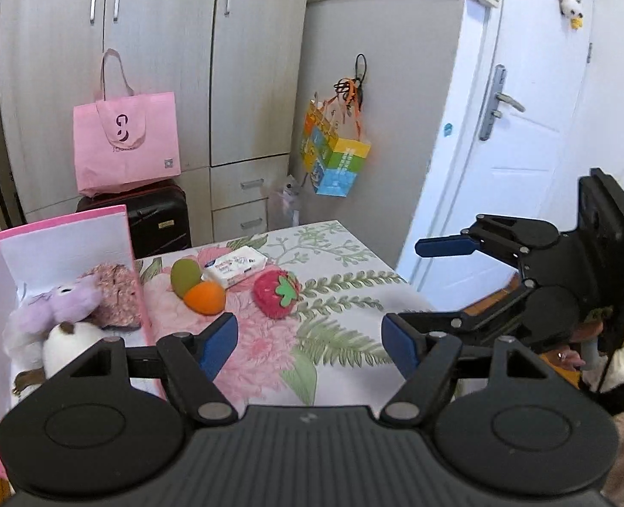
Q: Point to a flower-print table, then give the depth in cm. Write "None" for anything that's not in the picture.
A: <337, 280>, 46.6 centimeters
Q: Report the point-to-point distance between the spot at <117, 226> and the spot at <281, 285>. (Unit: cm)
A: 22.6 centimeters.
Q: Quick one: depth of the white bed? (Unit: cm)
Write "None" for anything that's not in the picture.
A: None
